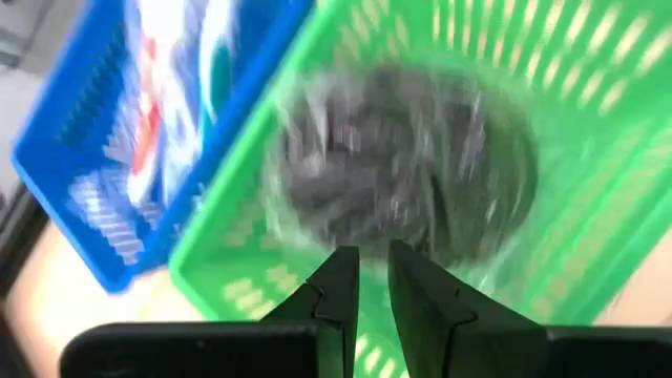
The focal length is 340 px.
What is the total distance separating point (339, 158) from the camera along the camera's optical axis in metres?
0.12

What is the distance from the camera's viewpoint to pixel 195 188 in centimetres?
13.6

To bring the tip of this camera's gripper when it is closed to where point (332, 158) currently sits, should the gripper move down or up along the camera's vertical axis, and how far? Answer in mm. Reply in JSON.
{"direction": "up", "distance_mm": 31}

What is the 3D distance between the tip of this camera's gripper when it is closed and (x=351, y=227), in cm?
1.4

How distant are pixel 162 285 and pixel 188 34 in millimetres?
146

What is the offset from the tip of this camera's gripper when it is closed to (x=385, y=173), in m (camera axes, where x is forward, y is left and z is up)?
(0.008, -0.006, 0.025)

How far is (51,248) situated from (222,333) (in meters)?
0.29

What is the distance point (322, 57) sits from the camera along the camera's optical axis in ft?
0.40

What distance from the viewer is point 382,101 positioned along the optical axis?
0.386ft

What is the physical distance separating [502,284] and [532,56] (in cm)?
7.8

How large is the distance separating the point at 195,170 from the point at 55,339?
0.21m

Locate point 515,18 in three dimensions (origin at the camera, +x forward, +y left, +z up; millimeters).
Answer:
(108, -56, 56)

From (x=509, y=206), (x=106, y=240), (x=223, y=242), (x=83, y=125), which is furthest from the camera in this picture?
(x=83, y=125)

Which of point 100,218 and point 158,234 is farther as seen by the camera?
point 100,218

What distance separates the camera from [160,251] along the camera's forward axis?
0.14 meters

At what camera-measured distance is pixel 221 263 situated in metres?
0.14

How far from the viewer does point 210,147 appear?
129mm

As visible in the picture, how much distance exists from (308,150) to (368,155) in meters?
0.02

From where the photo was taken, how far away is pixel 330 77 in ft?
0.39

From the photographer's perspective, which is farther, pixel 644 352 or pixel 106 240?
pixel 106 240

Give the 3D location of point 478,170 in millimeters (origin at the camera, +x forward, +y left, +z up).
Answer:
(115, -47, 7)

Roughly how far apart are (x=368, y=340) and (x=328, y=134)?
8.4 cm

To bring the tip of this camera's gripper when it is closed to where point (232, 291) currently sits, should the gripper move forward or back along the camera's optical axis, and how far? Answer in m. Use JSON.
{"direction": "forward", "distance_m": 0.025}

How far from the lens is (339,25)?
0.391ft

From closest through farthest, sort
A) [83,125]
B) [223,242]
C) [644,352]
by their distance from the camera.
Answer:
[644,352], [223,242], [83,125]

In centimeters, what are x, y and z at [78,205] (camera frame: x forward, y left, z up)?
(16.8, 13.0, -0.7)

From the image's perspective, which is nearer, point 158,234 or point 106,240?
point 158,234
